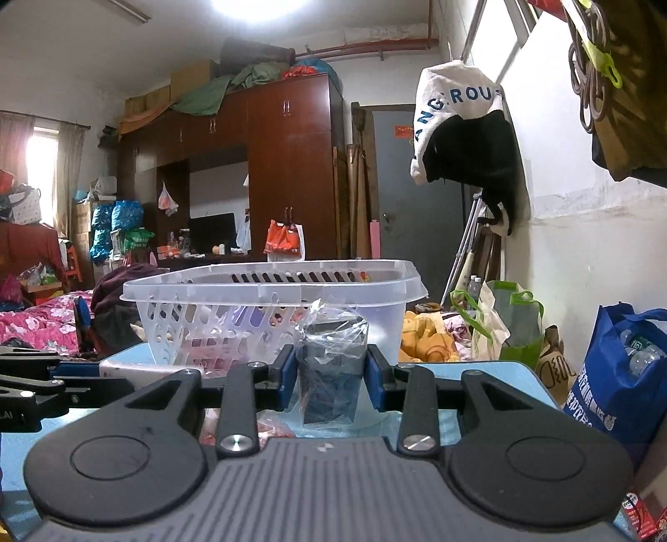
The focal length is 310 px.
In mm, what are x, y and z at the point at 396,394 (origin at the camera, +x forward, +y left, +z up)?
(94, -21, -37)

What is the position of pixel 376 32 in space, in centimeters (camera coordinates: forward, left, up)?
(243.6, -47.4, 253.8)

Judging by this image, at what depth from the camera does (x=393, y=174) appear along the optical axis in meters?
2.58

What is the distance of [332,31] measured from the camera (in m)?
2.52

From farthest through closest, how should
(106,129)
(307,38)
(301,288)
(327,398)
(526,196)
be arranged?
(106,129) > (307,38) > (526,196) > (301,288) > (327,398)

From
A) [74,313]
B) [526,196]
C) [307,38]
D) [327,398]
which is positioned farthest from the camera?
[307,38]

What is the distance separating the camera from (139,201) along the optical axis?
2.95 m

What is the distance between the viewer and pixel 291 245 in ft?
8.12

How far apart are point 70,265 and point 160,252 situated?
119.8cm

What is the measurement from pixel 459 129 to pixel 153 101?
338.8 cm

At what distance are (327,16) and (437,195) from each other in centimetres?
211.9

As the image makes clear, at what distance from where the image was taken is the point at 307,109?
7.704 ft

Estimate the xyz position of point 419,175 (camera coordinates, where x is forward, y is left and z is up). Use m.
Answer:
(1.229, -0.376, 0.435)

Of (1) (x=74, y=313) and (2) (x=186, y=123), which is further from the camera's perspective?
(2) (x=186, y=123)

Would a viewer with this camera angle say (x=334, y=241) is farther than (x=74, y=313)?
Yes

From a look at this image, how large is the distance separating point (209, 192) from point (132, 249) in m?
1.06

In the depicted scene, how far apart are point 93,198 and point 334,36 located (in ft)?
10.51

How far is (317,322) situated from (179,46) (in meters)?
3.81

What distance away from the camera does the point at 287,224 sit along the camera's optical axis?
100.07 inches

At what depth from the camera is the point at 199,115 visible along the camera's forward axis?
2.60 metres

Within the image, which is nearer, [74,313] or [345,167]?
[74,313]

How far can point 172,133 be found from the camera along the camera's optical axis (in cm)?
270.1

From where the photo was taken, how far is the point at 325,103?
90.88 inches
